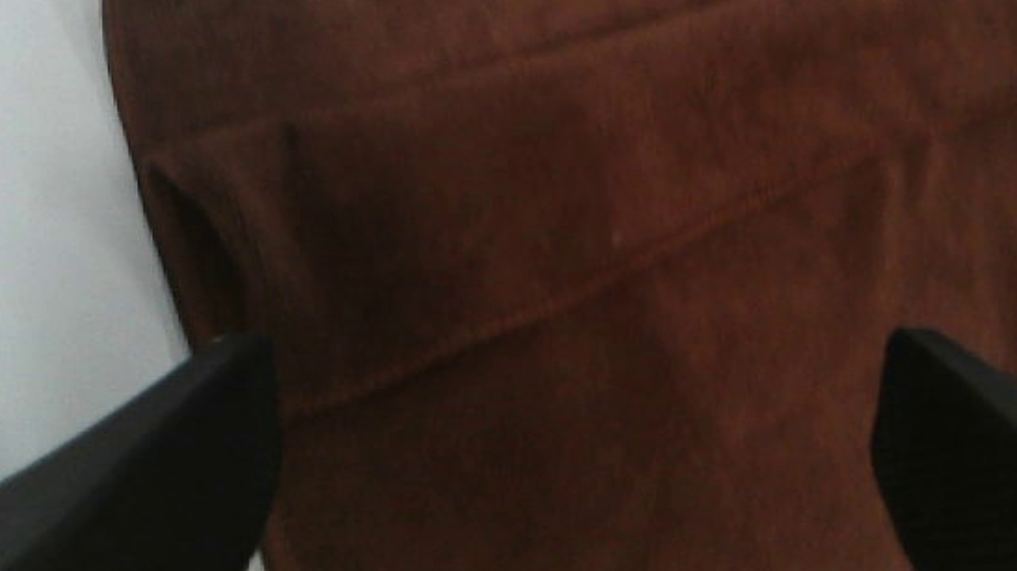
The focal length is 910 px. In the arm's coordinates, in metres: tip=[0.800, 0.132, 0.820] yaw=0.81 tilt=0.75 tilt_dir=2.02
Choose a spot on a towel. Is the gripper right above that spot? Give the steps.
Towel: pixel (657, 309)
Where the gripper would land: (434, 423)
Offset right in the picture ~ 0.054 m
Offset up in the picture ~ 0.028 m
Picture right, in the arm's axes = (cos(yaw), sin(yaw)) = (cos(0.81), sin(0.81)) = (0.689, 0.724)
Picture up, in the arm's axes = (-sin(yaw), cos(yaw)) = (-0.724, 0.689)
Move = offset right * picture right + offset up * picture up = 0.054 * (0.689, 0.724) + 0.028 * (-0.724, 0.689) = (0.017, 0.058) m
Target = tip + move = (0.800, 0.132) + (0.017, 0.058) = (0.817, 0.190) m
Distance to move = sqrt(0.017**2 + 0.058**2) = 0.060 m
Lined up (within 0.02 m)? 0.060 >= 0.02, so no
